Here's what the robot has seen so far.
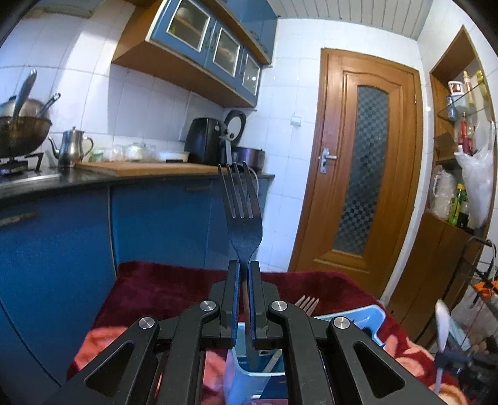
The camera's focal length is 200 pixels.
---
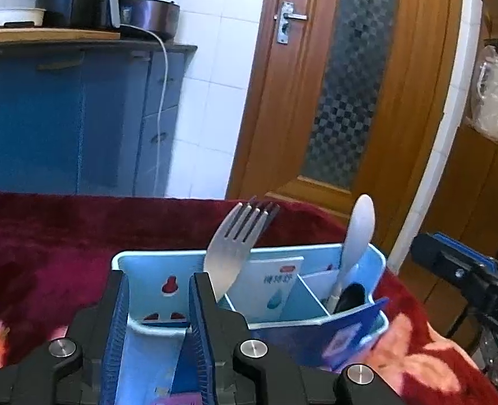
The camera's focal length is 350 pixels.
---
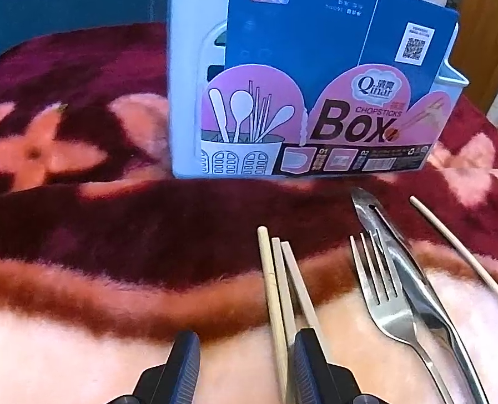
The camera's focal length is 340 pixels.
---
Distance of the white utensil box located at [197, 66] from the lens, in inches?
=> around 5.9 inches
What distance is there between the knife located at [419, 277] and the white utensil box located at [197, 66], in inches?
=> around 5.9 inches
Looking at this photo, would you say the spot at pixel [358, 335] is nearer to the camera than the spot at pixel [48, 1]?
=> yes
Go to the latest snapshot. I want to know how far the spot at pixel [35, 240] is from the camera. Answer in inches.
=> around 5.7 inches
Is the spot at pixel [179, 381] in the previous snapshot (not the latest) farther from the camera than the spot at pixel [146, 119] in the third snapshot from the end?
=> no
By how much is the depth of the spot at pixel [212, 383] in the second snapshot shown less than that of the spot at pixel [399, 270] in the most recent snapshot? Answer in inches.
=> 3.4 inches
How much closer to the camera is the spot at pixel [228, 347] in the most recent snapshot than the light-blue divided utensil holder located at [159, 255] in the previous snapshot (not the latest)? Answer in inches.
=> 2.5 inches
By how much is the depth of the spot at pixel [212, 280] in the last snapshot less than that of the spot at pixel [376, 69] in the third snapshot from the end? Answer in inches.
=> 35.9 inches
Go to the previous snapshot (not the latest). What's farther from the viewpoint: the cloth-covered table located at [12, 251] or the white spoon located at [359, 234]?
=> the cloth-covered table
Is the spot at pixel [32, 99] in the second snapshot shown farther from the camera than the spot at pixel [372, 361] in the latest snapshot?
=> yes
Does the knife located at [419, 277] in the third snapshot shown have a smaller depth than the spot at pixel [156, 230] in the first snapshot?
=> yes
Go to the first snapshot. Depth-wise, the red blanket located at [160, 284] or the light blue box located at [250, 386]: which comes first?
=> the light blue box
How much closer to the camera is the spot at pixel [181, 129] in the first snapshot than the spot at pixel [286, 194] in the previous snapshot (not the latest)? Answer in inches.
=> 14.4 inches
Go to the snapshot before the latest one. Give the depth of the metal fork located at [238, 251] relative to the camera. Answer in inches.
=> around 8.0 inches
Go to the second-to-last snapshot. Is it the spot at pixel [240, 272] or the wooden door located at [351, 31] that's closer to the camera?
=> the spot at pixel [240, 272]
